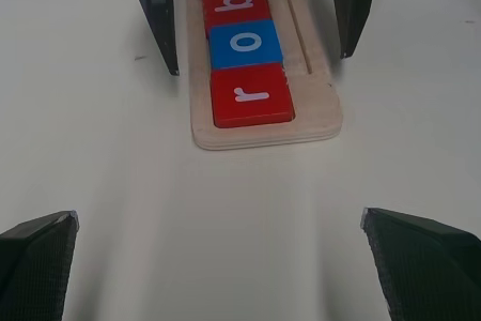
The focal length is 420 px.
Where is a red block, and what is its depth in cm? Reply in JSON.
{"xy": [251, 96], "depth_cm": 18.4}
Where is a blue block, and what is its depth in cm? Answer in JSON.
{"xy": [242, 44], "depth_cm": 20.1}
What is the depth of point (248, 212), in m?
0.167
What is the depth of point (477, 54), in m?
0.195
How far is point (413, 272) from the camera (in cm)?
8.2
